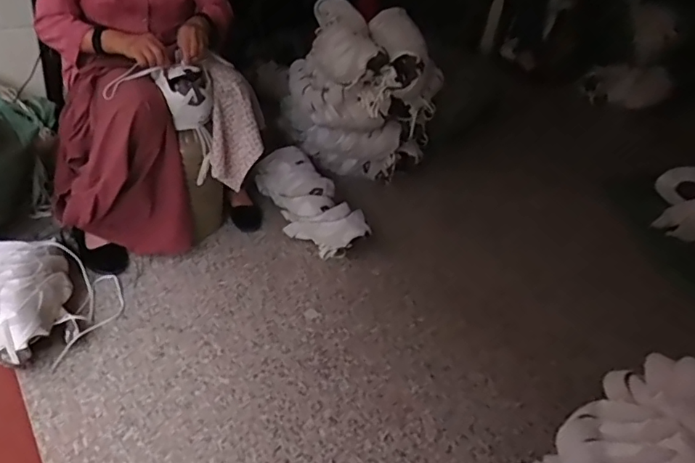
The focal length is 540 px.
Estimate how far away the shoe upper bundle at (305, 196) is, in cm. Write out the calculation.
Edge pixels: (261, 159), (348, 248)
Physical span ≈ 36.5 cm
Span in pixels = √((348 − 261)² + (248 − 159)²) = 124 px
Depth = focal length × physical span ÷ span in pixels = 540 × 36.5 ÷ 124 = 159.0 cm
